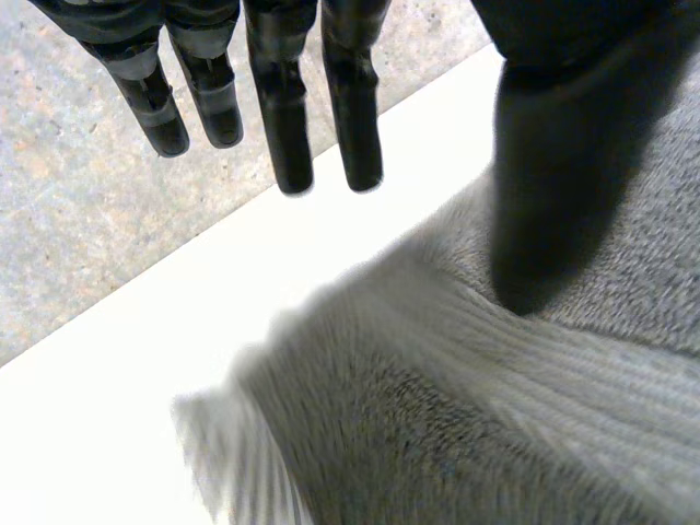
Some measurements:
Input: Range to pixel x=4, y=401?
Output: Approx. 14.1 inches.
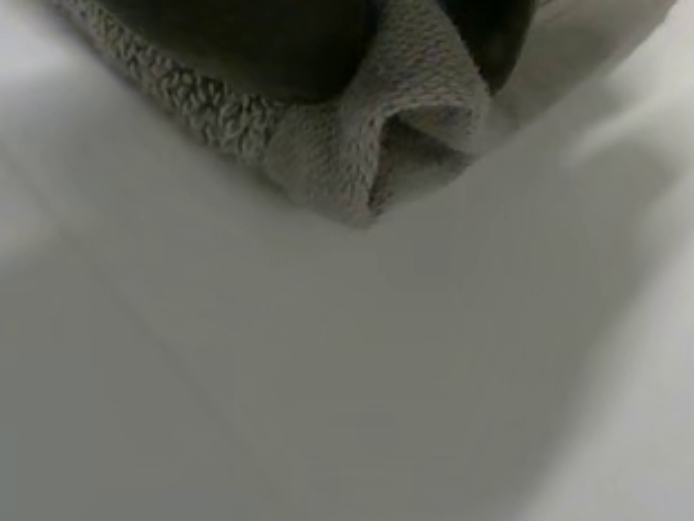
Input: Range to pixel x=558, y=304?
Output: Approx. 9.9 inches.
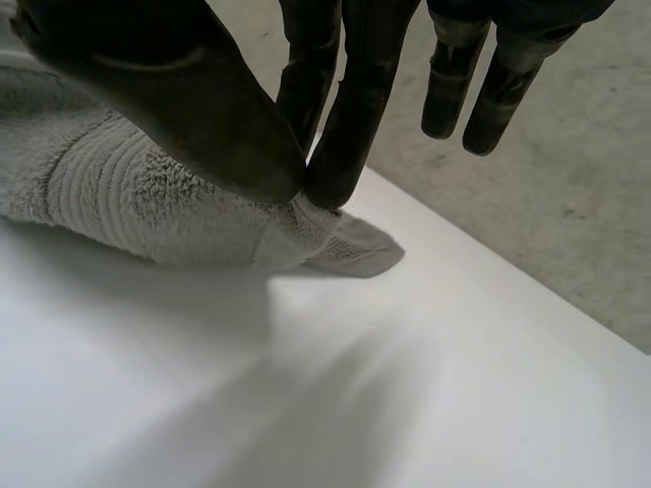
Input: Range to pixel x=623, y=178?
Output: Approx. 20.7 inches.
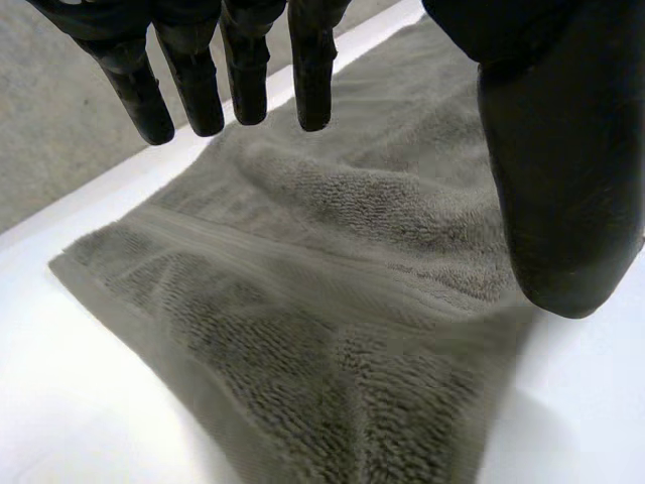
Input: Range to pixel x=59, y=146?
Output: Approx. 23.8 inches.
